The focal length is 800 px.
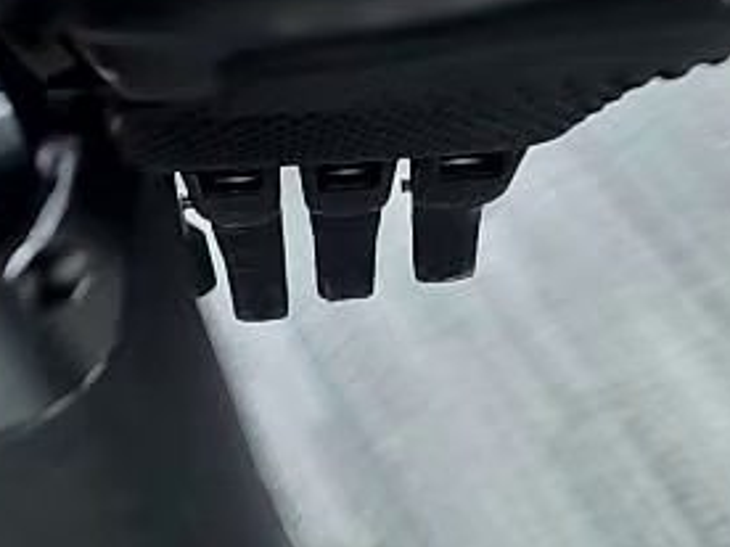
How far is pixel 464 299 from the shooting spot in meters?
0.68

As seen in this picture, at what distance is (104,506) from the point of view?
0.07 meters

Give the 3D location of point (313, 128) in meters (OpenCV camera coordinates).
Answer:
(-0.004, -0.012, 0.068)

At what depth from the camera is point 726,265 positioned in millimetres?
689

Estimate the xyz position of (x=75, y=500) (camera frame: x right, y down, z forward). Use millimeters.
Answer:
(-27, 21, 70)

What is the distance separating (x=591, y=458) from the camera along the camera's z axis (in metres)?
0.62

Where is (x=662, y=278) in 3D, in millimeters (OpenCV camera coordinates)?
(236, 8, 685)

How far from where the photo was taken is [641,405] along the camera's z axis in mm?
636

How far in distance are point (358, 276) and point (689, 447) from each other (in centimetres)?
54.2

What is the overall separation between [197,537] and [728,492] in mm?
609

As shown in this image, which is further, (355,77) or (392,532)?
(392,532)

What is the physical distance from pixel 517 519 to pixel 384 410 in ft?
0.42

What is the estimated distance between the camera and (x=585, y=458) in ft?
2.03

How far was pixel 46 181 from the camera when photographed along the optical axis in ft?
0.21

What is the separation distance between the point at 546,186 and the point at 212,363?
0.67m

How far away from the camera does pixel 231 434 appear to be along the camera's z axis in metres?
0.09

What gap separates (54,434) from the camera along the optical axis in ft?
0.22

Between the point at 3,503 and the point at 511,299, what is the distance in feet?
2.07

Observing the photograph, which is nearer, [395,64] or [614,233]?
[395,64]

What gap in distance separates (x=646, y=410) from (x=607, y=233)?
154mm

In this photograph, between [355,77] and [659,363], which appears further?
[659,363]
